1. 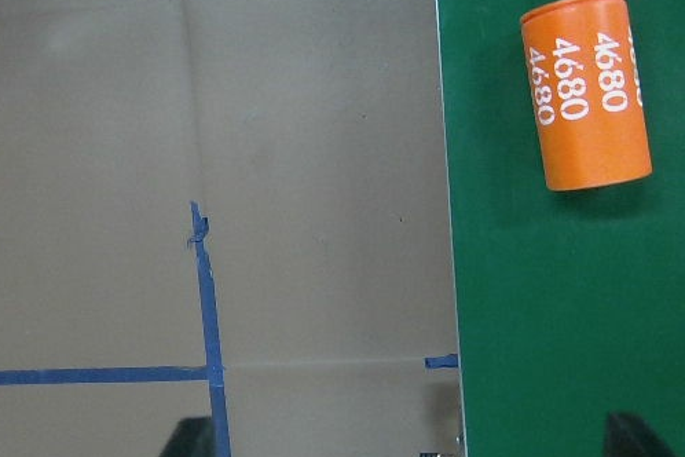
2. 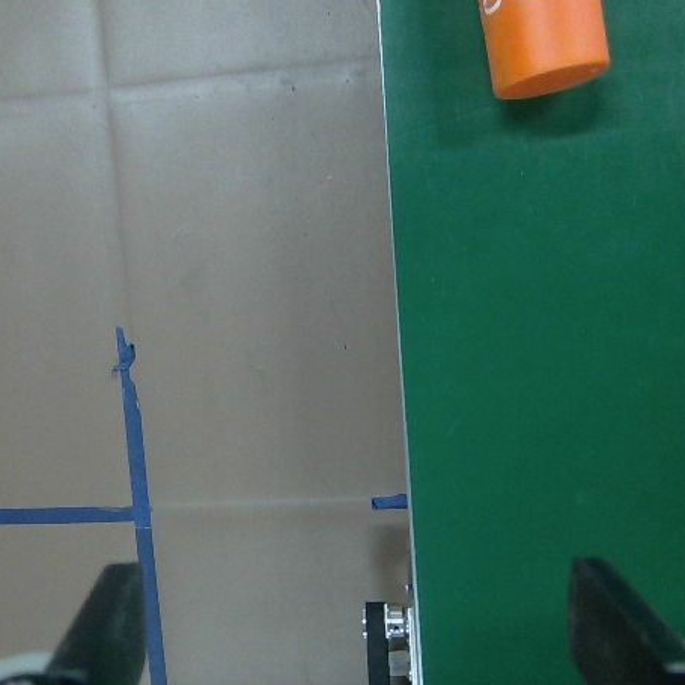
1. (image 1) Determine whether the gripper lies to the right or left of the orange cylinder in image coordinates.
left
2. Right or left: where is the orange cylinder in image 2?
right
